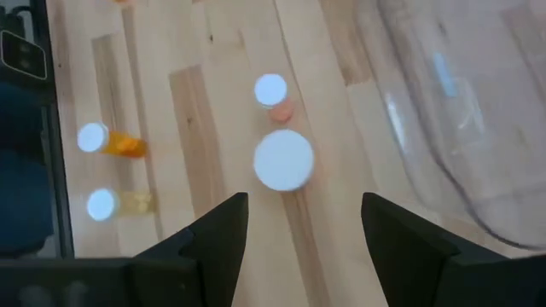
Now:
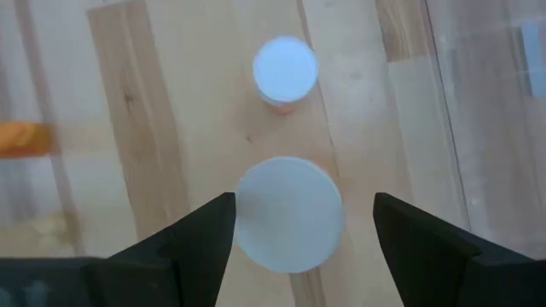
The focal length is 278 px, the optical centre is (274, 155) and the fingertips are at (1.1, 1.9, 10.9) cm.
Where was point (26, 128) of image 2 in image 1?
[134, 140]
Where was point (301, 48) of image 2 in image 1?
[279, 77]
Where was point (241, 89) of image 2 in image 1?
[254, 108]
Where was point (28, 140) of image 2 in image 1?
[135, 146]
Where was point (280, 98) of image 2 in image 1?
[269, 103]
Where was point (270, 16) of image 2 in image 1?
[270, 64]
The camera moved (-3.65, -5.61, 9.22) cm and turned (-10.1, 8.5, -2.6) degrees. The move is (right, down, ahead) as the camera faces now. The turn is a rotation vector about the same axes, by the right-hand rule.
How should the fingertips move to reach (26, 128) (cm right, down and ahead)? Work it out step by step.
Same point in image 1: (134, 140)
Lens distortion: small
Without the rotation = (134, 140) rotated by (10.1, -8.5, 2.6) degrees = (75, 78)
Parallax in y = 78 - 128 = -50 px
Pixels from centre = 78 - 155 = -77 px
Depth = (focal length * move down - pixels from centre * move ahead) / parallax = (278 * (-5.61) - (-77) * 9.22) / (-50) = (-1559.58 - (-709.94)) / (-50) = -849.64 / (-50) = 17.0 cm
Right of the camera: about -15.4 cm
Down from the camera: about -1.7 cm
From the fingertips = (right, down, depth) - fingertips = (-15.4, -1.7, 17.0) - (1.1, 1.9, 10.9) = (-16.5, -3.6, 6.1) cm
If I closed now, would that point be between the fingertips? no
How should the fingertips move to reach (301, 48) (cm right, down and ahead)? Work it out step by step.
Same point in image 1: (279, 77)
Lens distortion: small
Without the rotation = (279, 77) rotated by (10.1, -8.5, 2.6) degrees = (241, 19)
Parallax in x = 241 - 301 = -60 px
Pixels from centre = 241 - 274 = -33 px
Depth = (focal length * move right - pixels from centre * move ahead) / parallax = (278 * (-3.65) - (-33) * 9.22) / (-60) = (-1014.7 - (-304.26)) / (-60) = -710.44 / (-60) = 11.8 cm
Right of the camera = (x - centre x) * depth / focal length = (301 - 274) * 11.8 / 278 = 1.1 cm
Down from the camera = (y - centre y) * depth / focal length = (48 - 155) * 11.8 / 278 = -4.5 cm
From the fingertips = (right, down, depth) - fingertips = (1.1, -4.5, 11.8) - (1.1, 1.9, 10.9) = (0.0, -6.4, 0.9) cm
If I closed now, would that point be between the fingertips? no
